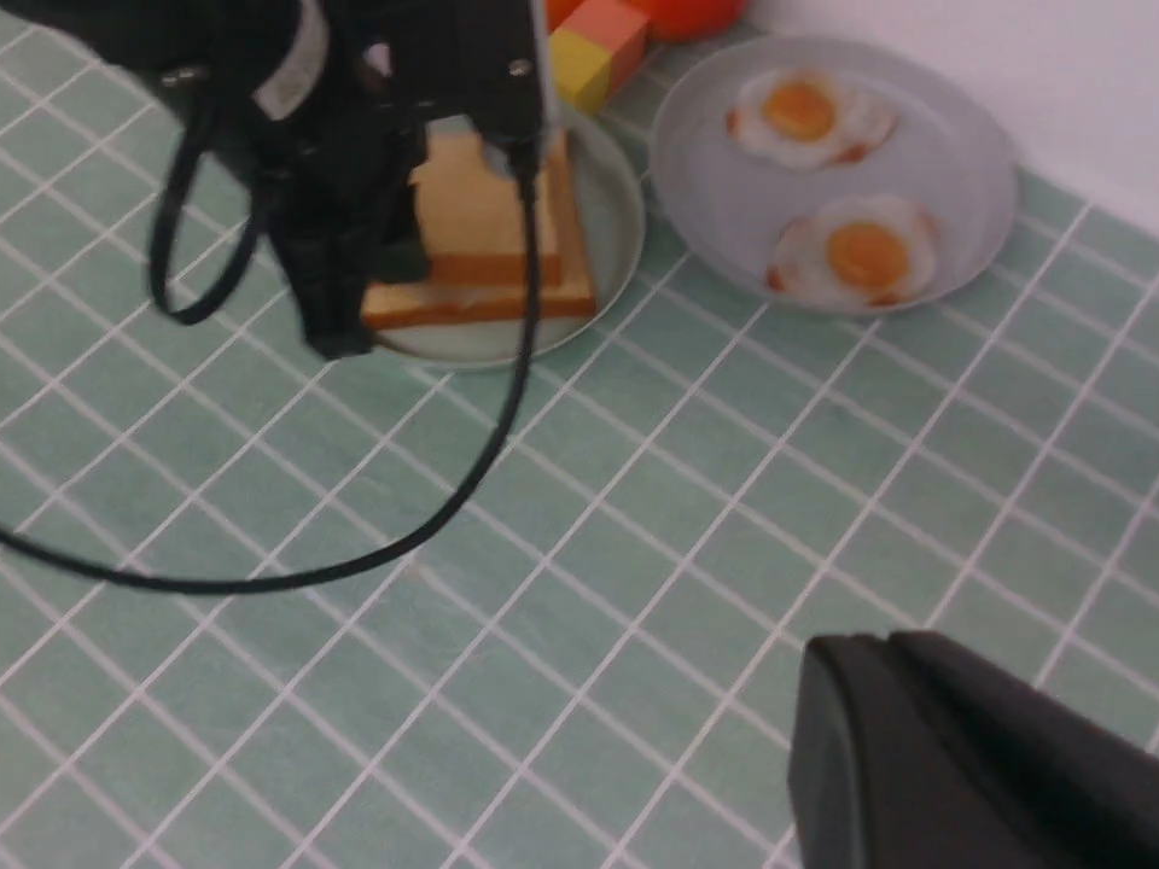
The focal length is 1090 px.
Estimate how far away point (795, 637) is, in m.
0.484
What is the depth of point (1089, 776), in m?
0.084
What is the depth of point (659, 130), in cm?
60.4
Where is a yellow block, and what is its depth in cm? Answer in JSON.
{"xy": [582, 62], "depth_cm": 60.0}
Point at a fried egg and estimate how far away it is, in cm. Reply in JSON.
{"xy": [808, 122], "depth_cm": 61.1}
